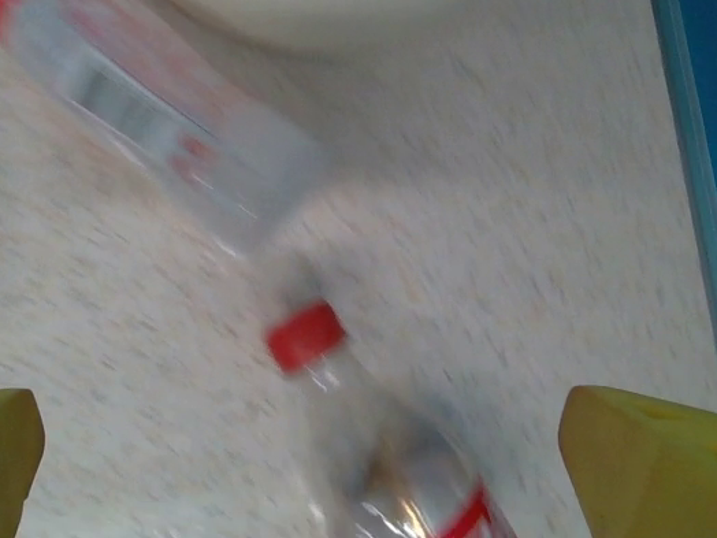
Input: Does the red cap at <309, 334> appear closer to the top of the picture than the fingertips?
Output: Yes.
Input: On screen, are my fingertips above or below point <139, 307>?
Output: Below.
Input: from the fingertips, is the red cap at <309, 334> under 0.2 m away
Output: Yes.
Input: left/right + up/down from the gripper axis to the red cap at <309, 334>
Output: Right by 0.005 m / down by 0.060 m.
